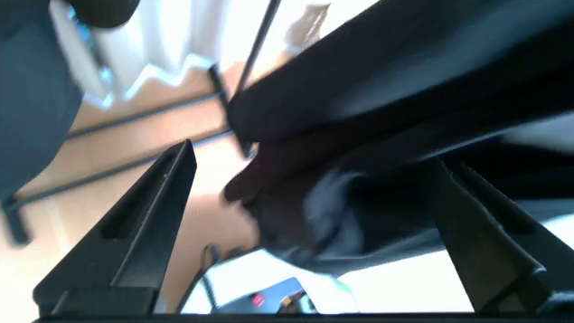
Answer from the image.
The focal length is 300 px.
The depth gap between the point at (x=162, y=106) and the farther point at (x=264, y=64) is 0.19 m.
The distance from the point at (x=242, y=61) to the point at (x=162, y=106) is 0.39 m.
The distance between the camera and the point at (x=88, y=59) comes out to 0.81 m.
